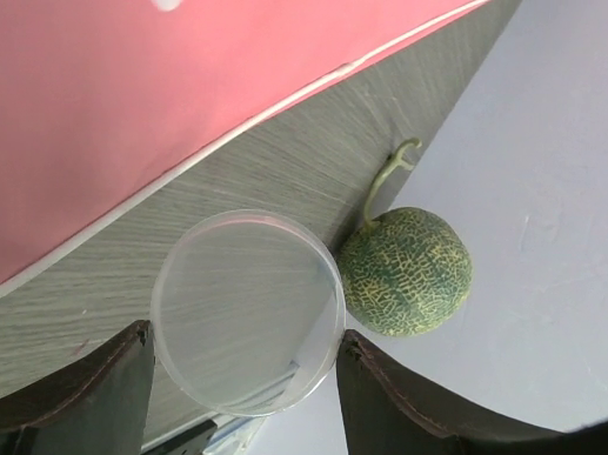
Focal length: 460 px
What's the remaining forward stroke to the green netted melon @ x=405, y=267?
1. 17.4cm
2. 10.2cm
1. 17.4cm
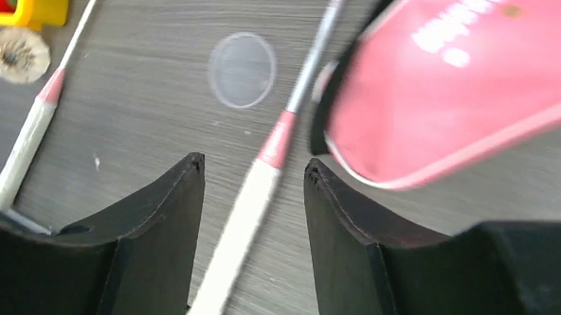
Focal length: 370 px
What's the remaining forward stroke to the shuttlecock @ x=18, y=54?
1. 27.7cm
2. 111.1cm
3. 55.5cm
1. 27.7cm
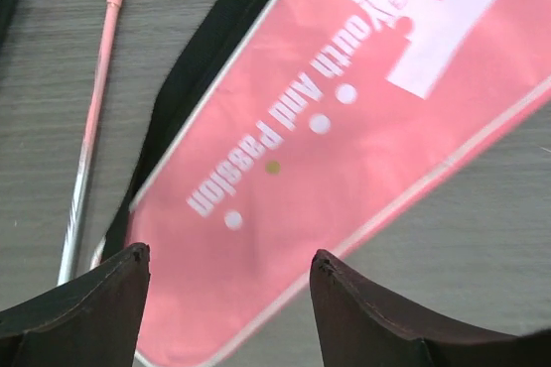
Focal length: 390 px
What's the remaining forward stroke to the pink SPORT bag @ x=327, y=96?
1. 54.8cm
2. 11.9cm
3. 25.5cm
2. 11.9cm
